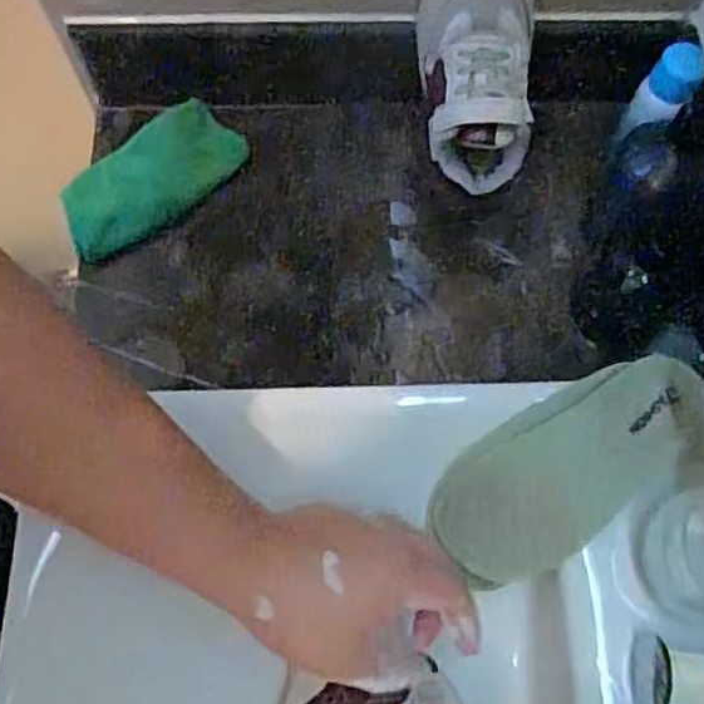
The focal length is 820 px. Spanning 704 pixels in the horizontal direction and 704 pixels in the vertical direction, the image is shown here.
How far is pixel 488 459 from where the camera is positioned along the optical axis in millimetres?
518

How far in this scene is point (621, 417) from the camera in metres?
0.495

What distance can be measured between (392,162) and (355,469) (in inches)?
10.66

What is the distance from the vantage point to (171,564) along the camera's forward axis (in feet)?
1.370

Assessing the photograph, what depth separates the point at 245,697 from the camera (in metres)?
0.600

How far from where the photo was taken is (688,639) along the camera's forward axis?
45.7 centimetres

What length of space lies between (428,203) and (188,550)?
36.3 cm

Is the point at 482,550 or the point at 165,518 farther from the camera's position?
the point at 482,550

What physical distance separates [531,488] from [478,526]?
0.041 m

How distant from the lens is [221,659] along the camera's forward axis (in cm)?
60.8

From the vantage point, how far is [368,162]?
0.678 m

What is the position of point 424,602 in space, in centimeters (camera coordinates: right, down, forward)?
(3.8, 13.0, 44.4)

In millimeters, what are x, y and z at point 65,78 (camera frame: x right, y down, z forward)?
(-248, -237, 692)

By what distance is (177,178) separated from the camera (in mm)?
695

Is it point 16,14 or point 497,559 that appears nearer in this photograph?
point 497,559

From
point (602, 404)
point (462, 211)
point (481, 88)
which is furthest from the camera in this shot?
point (462, 211)

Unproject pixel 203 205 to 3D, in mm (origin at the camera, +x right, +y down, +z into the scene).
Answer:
(-127, -127, 697)

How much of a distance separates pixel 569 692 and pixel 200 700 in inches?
10.13

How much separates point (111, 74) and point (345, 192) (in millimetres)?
232

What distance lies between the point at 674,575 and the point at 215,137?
1.591 ft

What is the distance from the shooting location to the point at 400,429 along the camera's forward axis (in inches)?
20.76

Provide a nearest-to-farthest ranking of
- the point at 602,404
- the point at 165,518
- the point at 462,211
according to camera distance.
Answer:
the point at 165,518
the point at 602,404
the point at 462,211
